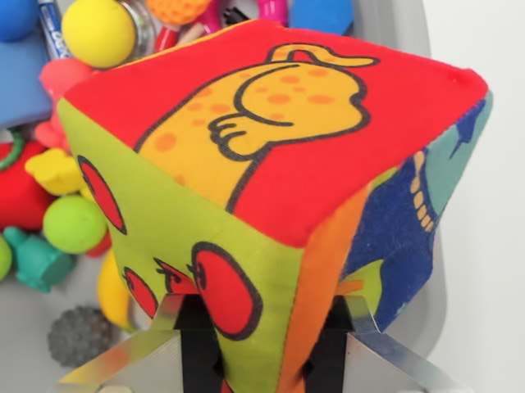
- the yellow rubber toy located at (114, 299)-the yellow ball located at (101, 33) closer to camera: yellow ball
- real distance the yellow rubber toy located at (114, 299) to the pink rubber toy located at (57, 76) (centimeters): 24.6
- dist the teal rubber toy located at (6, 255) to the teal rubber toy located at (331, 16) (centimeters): 39.5
